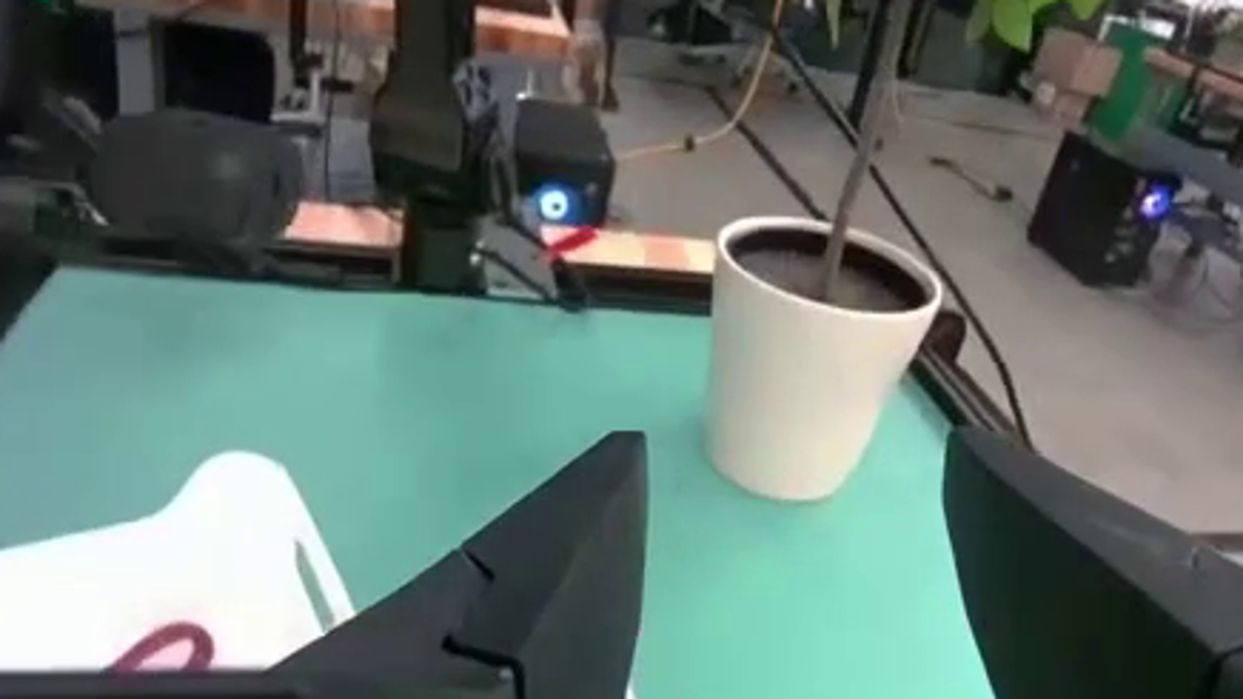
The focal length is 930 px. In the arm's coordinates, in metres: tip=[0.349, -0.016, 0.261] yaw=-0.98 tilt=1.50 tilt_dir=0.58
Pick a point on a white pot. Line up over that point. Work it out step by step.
White pot: pixel (808, 360)
Where the gripper would land: below the image
Offset right in the image ≈ 0.064 m
Offset up in the image ≈ 0.358 m
Image right, in the arm's axes = (cos(yaw), sin(yaw)) = (cos(-0.98), sin(-0.98)) = (0.557, -0.830)
Image up, in the arm's axes = (-sin(yaw), cos(yaw)) = (0.830, 0.557)
Move = offset right · image right + offset up · image up = 0.064 · (0.557, -0.830) + 0.358 · (0.830, 0.557) = (0.333, 0.146) m
Goal = tip + move = (0.349, -0.016) + (0.333, 0.146) = (0.682, 0.130) m
Distance to move = √(0.333² + 0.146²) = 0.364 m
Lined up to begin with (within 0.02 m)? 0.364 ≥ 0.02, so no
